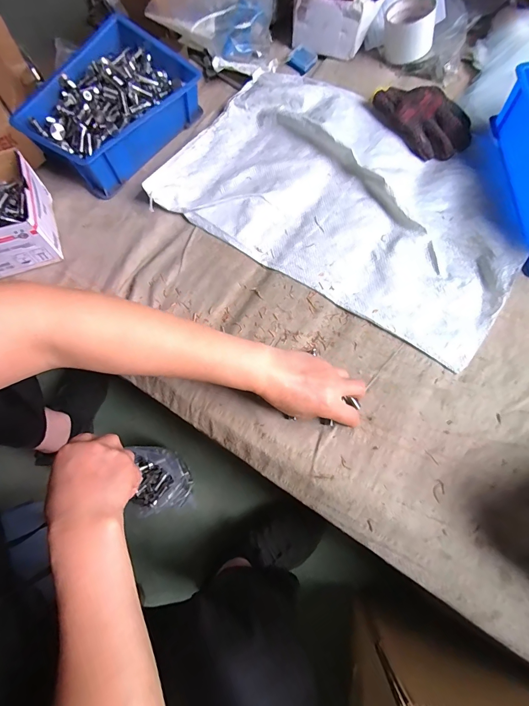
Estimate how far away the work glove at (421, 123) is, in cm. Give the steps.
Endpoints: (380, 89), (450, 158)
True size ~ 15.9 cm
Size in pixels = sqrt((450 - 380)**2 + (158 - 89)**2) = 98 px
Focal length ~ 340 px
Distance = focal length * true size / size in pixels = 340 * 15.9 / 98 = 55.2 cm
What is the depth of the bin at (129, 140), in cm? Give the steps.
Endpoints: (172, 49), (62, 161)
True size ~ 25.1 cm
Size in pixels = sqrt((172 - 62)**2 + (161 - 49)**2) = 157 px
Distance = focal length * true size / size in pixels = 340 * 25.1 / 157 = 54.4 cm
